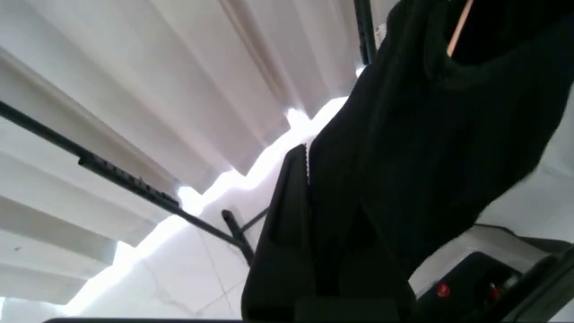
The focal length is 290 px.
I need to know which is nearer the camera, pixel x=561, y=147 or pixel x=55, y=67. pixel x=55, y=67
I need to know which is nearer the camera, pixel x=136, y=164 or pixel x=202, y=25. pixel x=202, y=25
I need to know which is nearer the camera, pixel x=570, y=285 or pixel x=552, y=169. pixel x=570, y=285
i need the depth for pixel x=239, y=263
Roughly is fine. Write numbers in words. one hundred ten centimetres
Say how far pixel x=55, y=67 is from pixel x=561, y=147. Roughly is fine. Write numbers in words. one hundred fifty-eight centimetres
